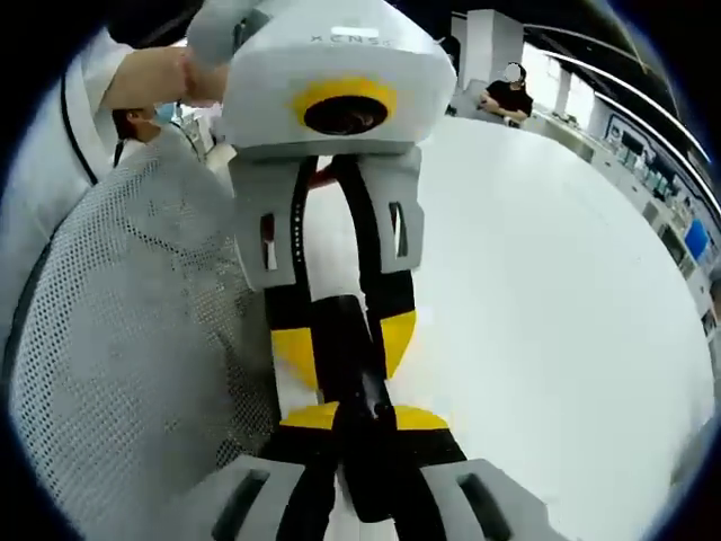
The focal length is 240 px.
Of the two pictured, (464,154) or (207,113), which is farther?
(207,113)

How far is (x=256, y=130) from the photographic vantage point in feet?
0.19

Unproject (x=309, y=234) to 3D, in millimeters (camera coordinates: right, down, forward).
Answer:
(-54, -54, 238)

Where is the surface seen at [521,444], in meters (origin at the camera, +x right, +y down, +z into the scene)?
(0.114, 0.112, 0.113)

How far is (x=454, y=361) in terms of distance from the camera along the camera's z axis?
0.16 meters

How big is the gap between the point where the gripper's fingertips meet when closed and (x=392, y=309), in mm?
44

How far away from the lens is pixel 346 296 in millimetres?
170

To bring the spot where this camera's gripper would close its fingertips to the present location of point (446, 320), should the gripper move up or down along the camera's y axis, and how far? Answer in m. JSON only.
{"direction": "up", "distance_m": 0.030}

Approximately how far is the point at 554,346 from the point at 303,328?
206 mm

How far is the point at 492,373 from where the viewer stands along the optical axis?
149mm

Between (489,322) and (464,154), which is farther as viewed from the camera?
(464,154)

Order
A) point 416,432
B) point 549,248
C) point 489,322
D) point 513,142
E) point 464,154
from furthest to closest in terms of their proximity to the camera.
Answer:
point 513,142 > point 464,154 > point 549,248 > point 489,322 > point 416,432

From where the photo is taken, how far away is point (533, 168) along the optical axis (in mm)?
374

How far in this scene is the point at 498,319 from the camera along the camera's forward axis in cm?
17.5

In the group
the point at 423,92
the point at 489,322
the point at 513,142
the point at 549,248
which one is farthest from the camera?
the point at 513,142

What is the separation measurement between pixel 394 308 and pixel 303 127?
10.2cm

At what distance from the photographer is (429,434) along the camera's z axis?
72 mm

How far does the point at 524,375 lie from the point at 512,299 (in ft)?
0.24

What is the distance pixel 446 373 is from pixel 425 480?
0.11 metres

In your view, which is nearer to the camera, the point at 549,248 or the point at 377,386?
the point at 377,386

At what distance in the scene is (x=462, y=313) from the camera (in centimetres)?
18.0

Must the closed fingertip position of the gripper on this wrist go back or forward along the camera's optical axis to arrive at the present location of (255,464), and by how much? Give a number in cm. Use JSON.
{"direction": "back", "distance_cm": 7.8}

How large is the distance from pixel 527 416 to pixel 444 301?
11.8cm

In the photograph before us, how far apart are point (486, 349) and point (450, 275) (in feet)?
0.24

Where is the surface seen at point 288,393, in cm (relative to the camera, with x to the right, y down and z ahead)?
(-5.0, 7.3, 14.7)

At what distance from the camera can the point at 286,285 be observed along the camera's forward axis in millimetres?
119

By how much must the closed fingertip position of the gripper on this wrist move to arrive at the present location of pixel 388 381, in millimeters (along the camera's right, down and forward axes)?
(6, 8, 23)
